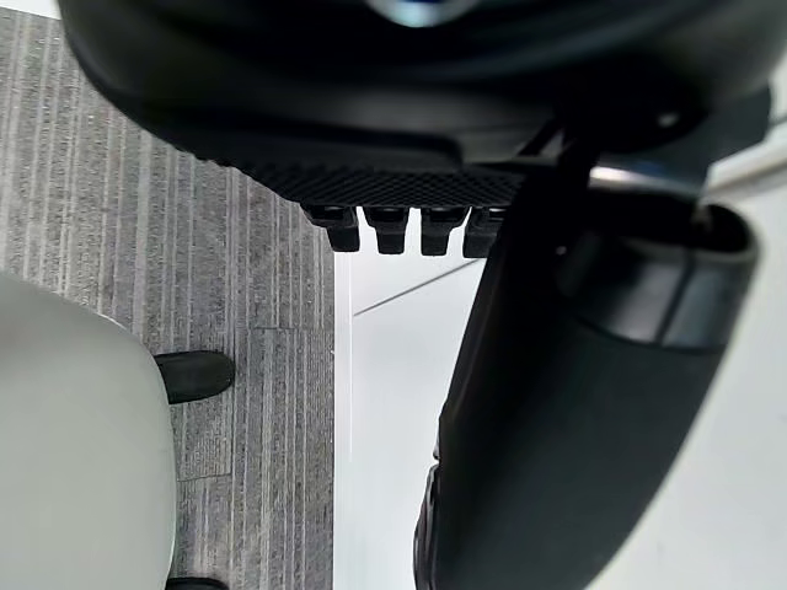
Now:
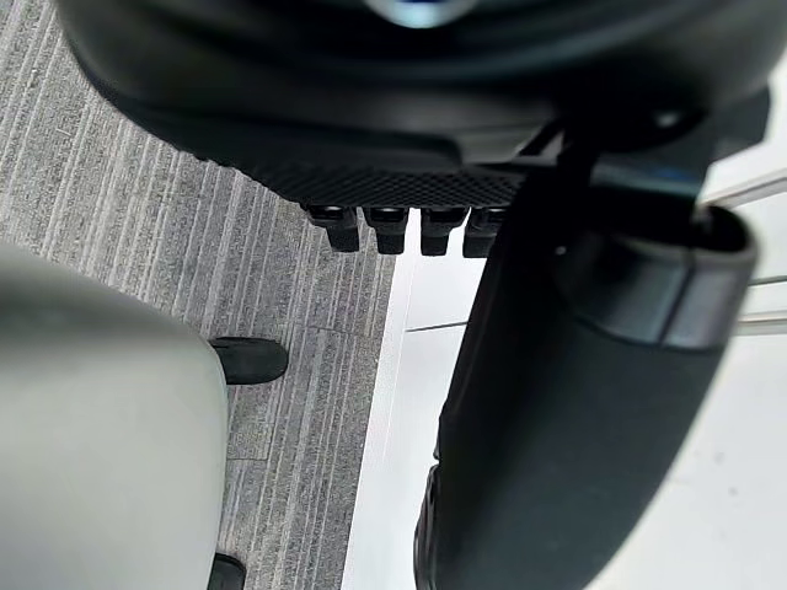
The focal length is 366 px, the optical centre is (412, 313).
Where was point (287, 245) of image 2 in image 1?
[211, 246]
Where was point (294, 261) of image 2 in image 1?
[222, 262]
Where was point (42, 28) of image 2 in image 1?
out of view
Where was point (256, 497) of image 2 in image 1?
[226, 513]
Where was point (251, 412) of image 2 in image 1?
[204, 428]
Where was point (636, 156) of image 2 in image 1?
on the gripper
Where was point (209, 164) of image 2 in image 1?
[108, 173]
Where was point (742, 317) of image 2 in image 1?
hidden
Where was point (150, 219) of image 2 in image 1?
[53, 243]
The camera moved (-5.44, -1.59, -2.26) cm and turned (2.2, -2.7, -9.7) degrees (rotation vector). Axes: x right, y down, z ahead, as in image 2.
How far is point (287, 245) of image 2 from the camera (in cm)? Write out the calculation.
Same point in image 1: (211, 246)
Lens distortion: small
With the camera's turn undone = (211, 246) rotated by (-2.2, 2.7, 9.7) degrees = (247, 231)
Shift in x = 247 − 287 = -40 px
Pixels from centre = 247 − 412 = -165 px
Depth = (focal length × move right − pixels from centre × move ahead) ÷ shift = (366 × (-5.44) − (-165) × (-2.26)) ÷ (-40) = (-1991.04 − 372.9) ÷ (-40) = -2363.94 ÷ (-40) = 59.1 cm
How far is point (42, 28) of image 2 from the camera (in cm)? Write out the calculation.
Same point in image 1: out of view, so can't triangulate
Depth ≈ 49.8 cm
